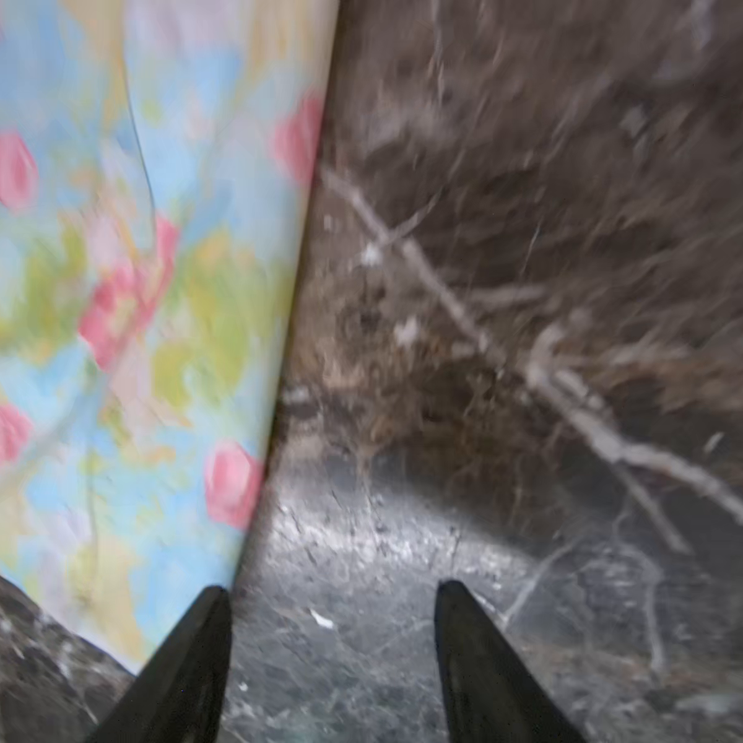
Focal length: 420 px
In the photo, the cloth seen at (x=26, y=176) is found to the left of the gripper.
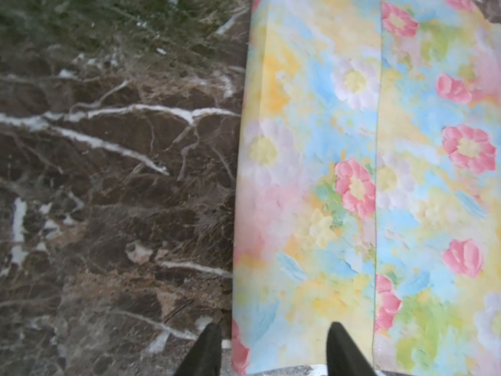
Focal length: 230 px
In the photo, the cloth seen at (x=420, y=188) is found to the right of the gripper.
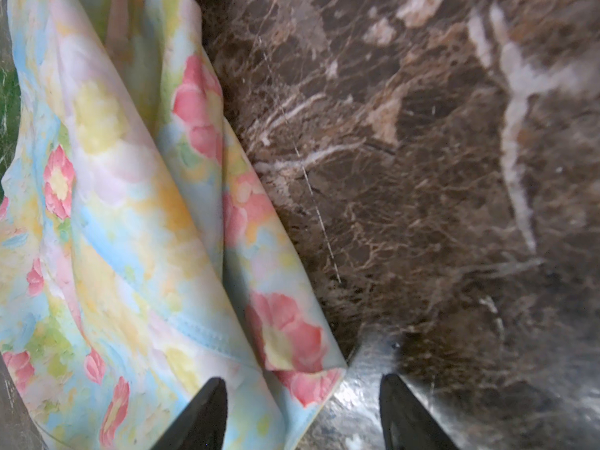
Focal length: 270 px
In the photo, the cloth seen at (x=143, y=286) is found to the left of the gripper.
